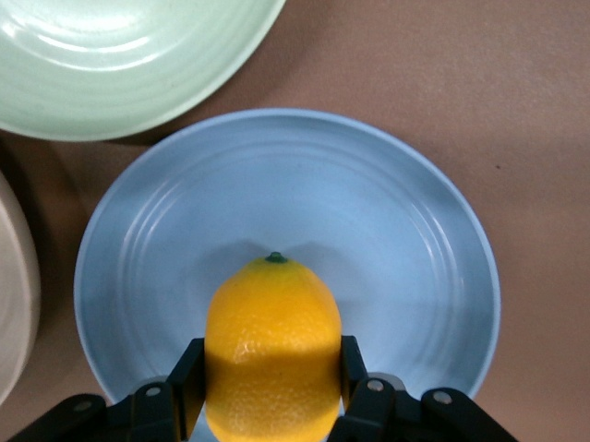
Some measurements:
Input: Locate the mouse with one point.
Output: Mouse not found.
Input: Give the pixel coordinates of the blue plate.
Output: x=396, y=232
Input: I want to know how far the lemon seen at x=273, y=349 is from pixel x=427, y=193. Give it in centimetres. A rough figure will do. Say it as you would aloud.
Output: Nine centimetres.
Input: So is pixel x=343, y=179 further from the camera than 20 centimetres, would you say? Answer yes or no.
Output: No.
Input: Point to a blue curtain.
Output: No blue curtain in view.
